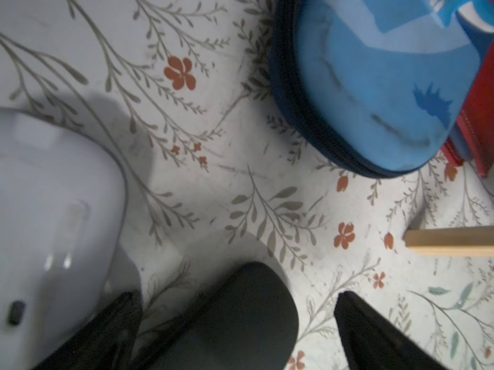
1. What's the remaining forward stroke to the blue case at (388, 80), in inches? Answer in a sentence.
In the pointing direction, the distance still to close between the jaws and the blue case at (388, 80) is 1.4 inches.
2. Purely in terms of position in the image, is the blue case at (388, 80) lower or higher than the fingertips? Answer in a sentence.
The blue case at (388, 80) is higher in the image.
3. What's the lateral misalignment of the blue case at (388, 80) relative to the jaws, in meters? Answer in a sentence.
The lateral move that lines the hand up with the blue case at (388, 80) is 0.065 meters right.
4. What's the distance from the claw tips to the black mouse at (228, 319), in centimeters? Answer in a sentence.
Distance from the claw tips to the black mouse at (228, 319) is estimated at 0.8 centimeters.
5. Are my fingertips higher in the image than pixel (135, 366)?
Yes.
